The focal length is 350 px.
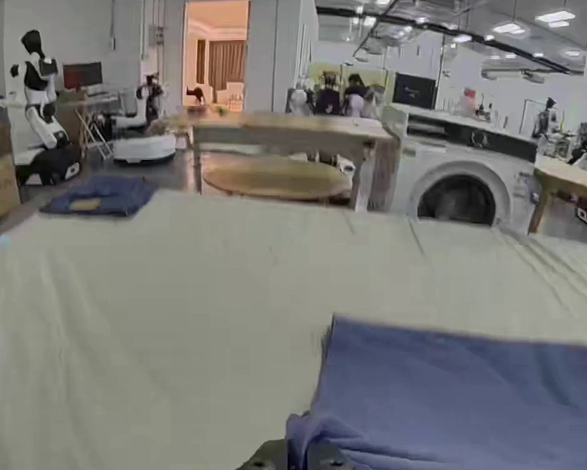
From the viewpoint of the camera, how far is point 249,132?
142.5cm

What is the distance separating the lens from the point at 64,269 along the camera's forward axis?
55.5cm

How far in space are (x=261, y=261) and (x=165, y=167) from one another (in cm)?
332.3

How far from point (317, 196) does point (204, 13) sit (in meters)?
6.03

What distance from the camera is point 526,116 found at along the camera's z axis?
607.4 cm

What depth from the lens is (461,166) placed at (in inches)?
50.41

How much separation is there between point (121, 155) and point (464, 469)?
12.755ft

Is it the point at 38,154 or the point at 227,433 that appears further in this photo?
the point at 38,154

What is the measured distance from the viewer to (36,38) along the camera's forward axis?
8.117ft

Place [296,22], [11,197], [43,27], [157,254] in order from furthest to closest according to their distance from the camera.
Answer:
[296,22]
[43,27]
[11,197]
[157,254]

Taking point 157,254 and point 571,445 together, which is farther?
point 157,254

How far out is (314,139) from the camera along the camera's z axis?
1424 millimetres

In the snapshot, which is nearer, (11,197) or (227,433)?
(227,433)

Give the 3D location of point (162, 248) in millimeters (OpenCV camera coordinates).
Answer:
(-254, 22, 658)

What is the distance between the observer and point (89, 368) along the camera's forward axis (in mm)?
360

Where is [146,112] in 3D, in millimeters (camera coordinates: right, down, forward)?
(-1464, -1277, 3296)

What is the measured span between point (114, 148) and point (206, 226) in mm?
3325

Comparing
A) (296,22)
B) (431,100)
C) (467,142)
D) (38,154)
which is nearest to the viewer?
(467,142)

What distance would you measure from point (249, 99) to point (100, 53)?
8.719 ft

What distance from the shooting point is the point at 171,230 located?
0.74m

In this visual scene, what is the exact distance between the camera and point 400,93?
736.7cm

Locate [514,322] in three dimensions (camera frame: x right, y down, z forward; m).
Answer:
(0.383, 0.139, 0.523)

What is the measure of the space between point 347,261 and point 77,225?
24.09 inches
